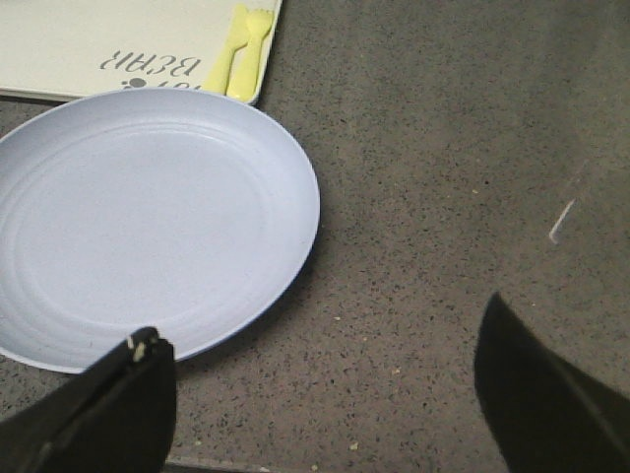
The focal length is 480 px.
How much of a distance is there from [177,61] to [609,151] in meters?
0.378

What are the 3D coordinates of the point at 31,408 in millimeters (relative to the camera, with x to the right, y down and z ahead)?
(-46, 30, 80)

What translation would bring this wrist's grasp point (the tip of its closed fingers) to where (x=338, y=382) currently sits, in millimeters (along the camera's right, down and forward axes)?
(12, 55, 153)

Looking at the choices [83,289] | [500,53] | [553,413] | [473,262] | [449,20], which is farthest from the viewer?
[449,20]

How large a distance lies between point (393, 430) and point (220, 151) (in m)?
0.225

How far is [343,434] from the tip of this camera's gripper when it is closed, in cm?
15.7

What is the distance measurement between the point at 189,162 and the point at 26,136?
0.109 m

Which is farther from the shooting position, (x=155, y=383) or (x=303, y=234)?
(x=303, y=234)

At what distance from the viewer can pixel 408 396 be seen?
267 mm

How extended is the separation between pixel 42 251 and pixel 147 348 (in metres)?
0.249

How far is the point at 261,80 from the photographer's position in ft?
1.360

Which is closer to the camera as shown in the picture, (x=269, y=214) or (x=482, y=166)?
(x=269, y=214)

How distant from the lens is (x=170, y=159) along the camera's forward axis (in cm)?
36.4

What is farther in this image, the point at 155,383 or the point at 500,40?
the point at 500,40

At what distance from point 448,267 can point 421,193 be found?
65 mm

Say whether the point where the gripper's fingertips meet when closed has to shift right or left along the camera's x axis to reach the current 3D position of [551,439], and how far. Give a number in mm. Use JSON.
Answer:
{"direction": "right", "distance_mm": 37}

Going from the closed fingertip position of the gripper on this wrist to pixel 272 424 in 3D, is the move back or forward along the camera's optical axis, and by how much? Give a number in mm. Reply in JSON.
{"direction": "forward", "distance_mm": 137}

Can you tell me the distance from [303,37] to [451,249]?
271mm

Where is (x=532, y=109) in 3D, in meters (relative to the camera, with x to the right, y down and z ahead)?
(0.194, -0.101, 0.431)

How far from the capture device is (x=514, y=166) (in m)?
0.385

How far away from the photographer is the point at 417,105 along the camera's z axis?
425mm

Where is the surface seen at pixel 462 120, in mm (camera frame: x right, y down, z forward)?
(129, -89, 416)

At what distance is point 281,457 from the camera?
0.244 meters

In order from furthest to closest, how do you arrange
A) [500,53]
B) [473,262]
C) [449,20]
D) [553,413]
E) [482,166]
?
[449,20], [500,53], [482,166], [473,262], [553,413]

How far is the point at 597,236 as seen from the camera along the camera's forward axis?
0.345 m

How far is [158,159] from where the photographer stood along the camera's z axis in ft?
1.192

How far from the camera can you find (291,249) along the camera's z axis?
0.302 m
